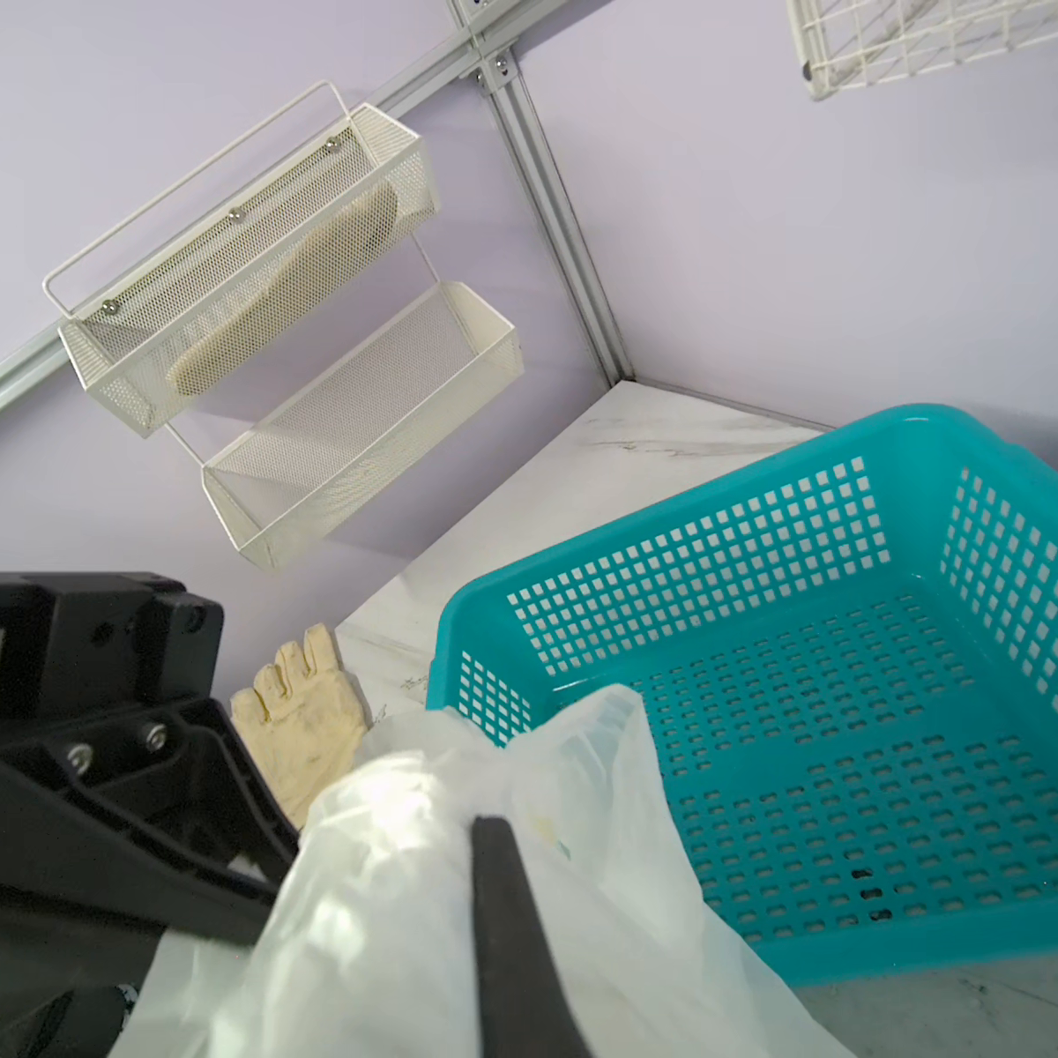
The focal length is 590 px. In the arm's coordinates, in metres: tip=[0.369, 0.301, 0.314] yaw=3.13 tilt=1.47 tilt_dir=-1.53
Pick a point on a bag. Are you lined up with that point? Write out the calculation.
Bag: pixel (354, 979)
Going straight down, the gripper lands at: (458, 850)
Offset right in the image ≈ -0.003 m
Offset up in the image ≈ -0.023 m
Image right, in the arm's axes = (cos(yaw), sin(yaw)) = (cos(3.13), sin(3.13)) = (-1.000, 0.012)
Image up, in the arm's axes = (-sin(yaw), cos(yaw)) = (-0.012, -1.000)
Move = offset right · image right + offset up · image up = -0.003 · (-1.000, 0.012) + (-0.023) · (-0.012, -1.000) = (0.003, 0.023) m
Target = tip + move = (0.369, 0.301) + (0.003, 0.023) = (0.372, 0.324) m
Length of the move = √(0.003² + 0.023²) = 0.023 m
Lined up (within 0.02 m)? 0.023 ≥ 0.02, so no
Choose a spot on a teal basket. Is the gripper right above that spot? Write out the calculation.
Teal basket: pixel (989, 751)
Going straight down, the gripper lands at: (458, 850)
Offset right in the image ≈ 0.164 m
Offset up in the image ≈ 0.141 m
Image right, in the arm's axes = (cos(yaw), sin(yaw)) = (cos(3.13), sin(3.13)) = (-1.000, 0.012)
Image up, in the arm's axes = (-sin(yaw), cos(yaw)) = (-0.012, -1.000)
Move = offset right · image right + offset up · image up = 0.164 · (-1.000, 0.012) + 0.141 · (-0.012, -1.000) = (-0.166, -0.139) m
Target = tip + move = (0.369, 0.301) + (-0.166, -0.139) = (0.203, 0.162) m
Length of the move = √((-0.166)² + (-0.139)²) = 0.217 m
Lined up (within 0.02 m)? 0.217 ≥ 0.02, so no
